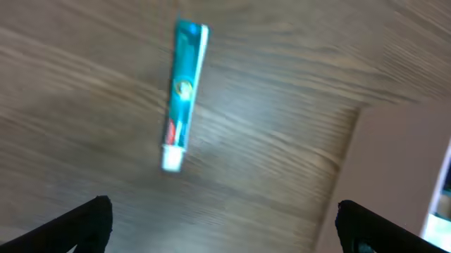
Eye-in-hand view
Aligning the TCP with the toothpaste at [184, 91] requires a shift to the left.
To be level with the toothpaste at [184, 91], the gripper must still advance 142 millimeters.
